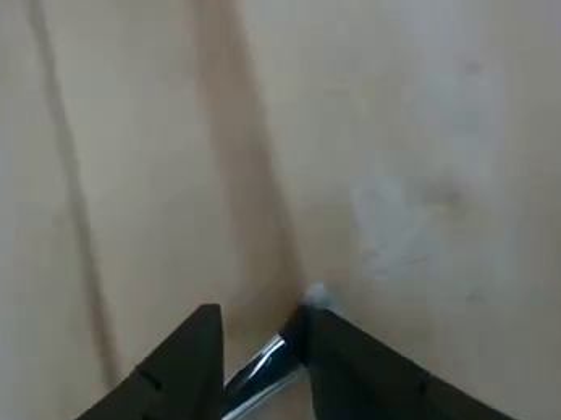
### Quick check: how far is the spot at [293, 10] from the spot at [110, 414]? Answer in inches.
Just about 3.6 in.

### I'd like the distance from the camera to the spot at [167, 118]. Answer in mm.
The depth is 114 mm.

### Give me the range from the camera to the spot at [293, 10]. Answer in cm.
About 11.6 cm from the camera.

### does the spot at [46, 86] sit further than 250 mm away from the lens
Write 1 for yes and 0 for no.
0

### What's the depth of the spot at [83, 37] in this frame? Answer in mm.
Roughly 116 mm.

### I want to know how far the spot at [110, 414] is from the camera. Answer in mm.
Somewhere near 60 mm.

